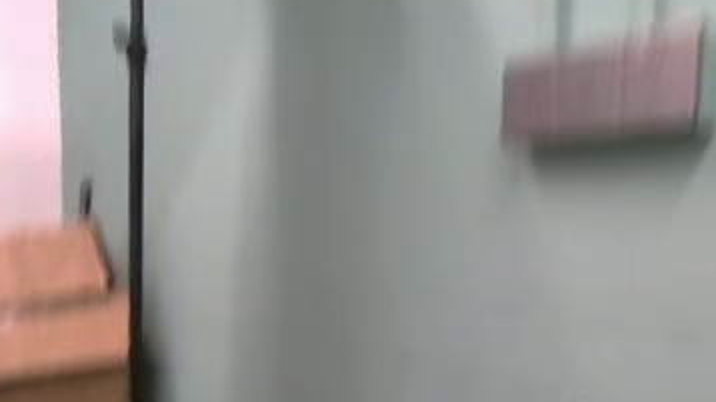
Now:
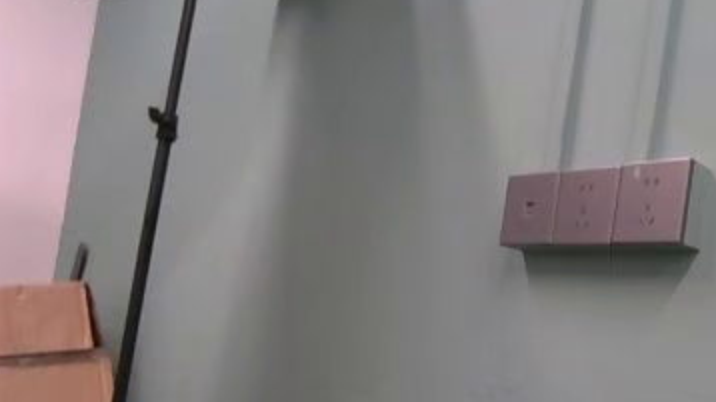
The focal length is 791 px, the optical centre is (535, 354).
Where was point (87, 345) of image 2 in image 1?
[100, 285]
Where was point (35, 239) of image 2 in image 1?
[36, 178]
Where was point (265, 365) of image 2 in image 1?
[279, 288]
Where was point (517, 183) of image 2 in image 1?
[513, 66]
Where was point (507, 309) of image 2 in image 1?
[515, 208]
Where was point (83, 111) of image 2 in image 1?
[59, 37]
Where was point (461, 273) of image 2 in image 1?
[464, 174]
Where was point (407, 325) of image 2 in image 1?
[415, 234]
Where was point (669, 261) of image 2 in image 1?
[681, 142]
